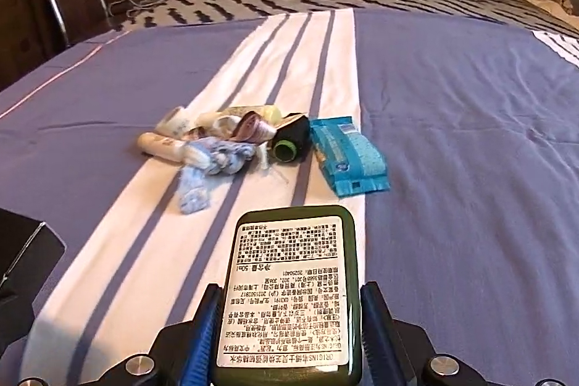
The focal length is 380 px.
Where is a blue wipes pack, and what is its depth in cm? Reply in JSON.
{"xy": [352, 165], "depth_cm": 27.1}
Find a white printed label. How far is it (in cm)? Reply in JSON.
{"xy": [287, 281], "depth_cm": 10.3}
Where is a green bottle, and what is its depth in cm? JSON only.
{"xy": [287, 360], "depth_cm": 8.6}
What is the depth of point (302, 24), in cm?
72.0
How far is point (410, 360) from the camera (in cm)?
7.6
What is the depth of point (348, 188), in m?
0.269
